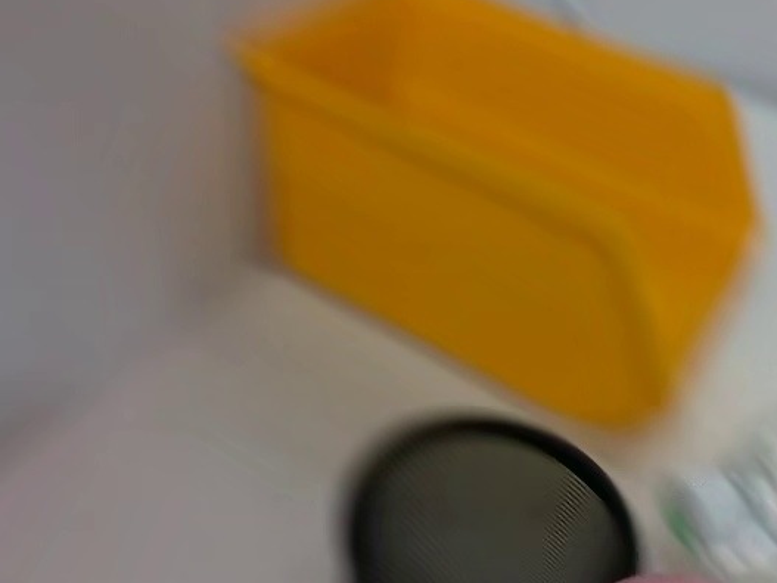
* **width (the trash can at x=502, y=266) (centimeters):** 23.4
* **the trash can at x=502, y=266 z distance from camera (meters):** 0.389
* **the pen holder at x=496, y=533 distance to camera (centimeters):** 29.0
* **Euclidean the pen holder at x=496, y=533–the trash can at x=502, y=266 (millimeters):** 133
